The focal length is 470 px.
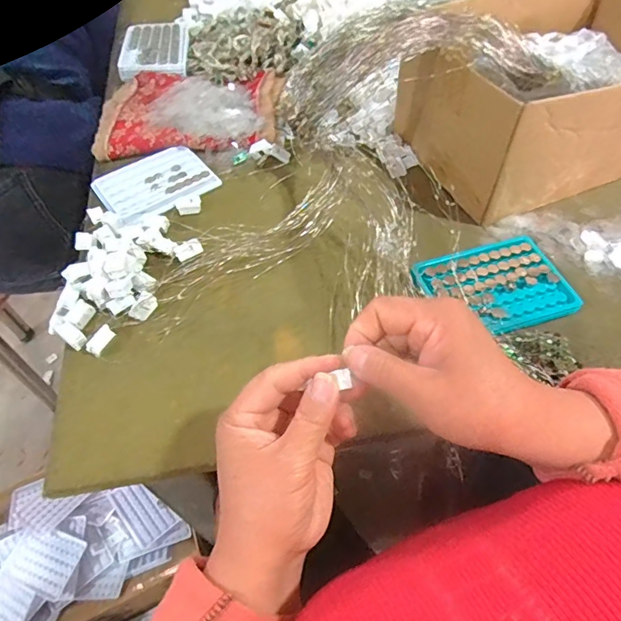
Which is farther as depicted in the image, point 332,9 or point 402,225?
point 332,9

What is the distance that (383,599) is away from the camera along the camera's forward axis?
23.2 centimetres

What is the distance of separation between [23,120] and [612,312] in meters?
0.736

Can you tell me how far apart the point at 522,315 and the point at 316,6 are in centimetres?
58.9

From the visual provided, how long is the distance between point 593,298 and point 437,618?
0.369 meters

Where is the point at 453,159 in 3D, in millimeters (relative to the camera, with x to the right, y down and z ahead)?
(156, -165, 517)

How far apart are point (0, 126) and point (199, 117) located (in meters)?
0.243

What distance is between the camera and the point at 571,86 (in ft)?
1.543

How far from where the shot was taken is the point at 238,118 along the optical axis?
614 mm

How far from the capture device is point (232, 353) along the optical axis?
0.436 metres

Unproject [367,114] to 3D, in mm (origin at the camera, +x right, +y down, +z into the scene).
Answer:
(73, -254, 614)

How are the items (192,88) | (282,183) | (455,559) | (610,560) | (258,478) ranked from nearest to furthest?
(610,560) < (455,559) < (258,478) < (282,183) < (192,88)

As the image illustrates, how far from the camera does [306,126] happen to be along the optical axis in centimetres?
51.8

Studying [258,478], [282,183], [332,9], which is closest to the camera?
[258,478]

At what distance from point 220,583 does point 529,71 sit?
501 mm

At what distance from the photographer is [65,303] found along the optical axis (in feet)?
1.493

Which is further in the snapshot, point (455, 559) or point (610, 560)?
point (455, 559)

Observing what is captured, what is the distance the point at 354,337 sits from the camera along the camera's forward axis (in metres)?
0.298

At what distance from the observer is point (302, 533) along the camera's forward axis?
27.3 centimetres

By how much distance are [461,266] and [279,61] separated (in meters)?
0.432

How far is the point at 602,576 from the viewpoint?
7.66 inches

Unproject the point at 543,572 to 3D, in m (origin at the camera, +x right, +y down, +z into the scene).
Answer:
(0.100, 0.113, 0.204)

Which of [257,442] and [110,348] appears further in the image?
[110,348]
